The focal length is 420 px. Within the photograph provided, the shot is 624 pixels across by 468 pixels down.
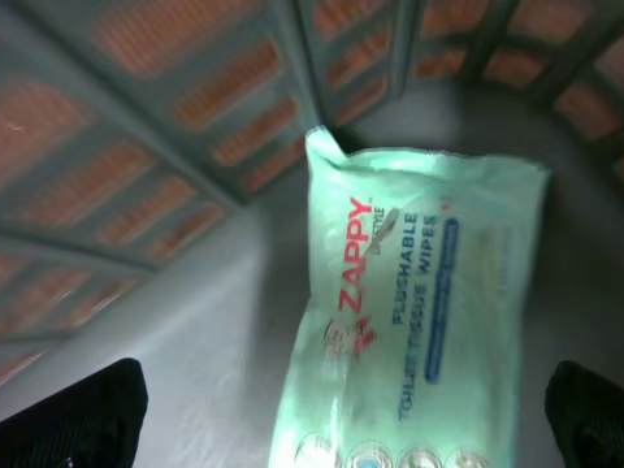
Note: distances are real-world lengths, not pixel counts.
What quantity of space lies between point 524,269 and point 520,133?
0.167 feet

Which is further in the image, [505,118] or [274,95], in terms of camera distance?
[505,118]

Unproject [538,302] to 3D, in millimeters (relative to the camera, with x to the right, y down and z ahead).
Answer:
(82, 25, 146)

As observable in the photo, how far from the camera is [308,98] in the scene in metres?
0.115

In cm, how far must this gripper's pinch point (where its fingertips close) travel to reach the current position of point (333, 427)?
4.1

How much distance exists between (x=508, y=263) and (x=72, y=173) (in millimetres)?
126

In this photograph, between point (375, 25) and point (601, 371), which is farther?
point (601, 371)

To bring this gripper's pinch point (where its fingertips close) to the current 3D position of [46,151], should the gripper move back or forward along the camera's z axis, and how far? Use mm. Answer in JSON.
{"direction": "back", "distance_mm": 18}

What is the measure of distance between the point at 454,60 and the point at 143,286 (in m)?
0.132

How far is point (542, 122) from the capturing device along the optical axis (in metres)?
0.150

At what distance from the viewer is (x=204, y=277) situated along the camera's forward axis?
0.507 ft

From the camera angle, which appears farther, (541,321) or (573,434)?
(541,321)

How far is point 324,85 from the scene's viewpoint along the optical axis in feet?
0.376

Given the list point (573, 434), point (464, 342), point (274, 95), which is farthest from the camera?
point (464, 342)

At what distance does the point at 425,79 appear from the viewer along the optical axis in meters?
0.146

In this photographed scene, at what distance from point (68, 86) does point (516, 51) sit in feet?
0.419

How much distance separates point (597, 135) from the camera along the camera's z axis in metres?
0.139

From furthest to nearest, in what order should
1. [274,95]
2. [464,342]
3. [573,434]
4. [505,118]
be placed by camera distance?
[505,118] > [464,342] > [274,95] > [573,434]

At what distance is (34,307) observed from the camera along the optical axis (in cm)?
11.8

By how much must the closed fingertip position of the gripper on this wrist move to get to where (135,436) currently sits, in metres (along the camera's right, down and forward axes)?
(-0.045, 0.011, 0.000)

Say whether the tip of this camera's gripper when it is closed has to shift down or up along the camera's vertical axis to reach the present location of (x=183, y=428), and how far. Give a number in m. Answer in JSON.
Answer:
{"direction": "down", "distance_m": 0.035}

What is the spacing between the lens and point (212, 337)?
155mm

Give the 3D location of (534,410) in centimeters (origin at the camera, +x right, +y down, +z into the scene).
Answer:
(7.8, 6.1, 14.0)

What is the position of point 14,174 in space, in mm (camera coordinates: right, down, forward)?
(-52, -10, 77)

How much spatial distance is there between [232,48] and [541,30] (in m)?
0.096

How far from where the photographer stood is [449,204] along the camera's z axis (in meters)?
0.133

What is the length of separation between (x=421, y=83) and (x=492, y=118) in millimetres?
30
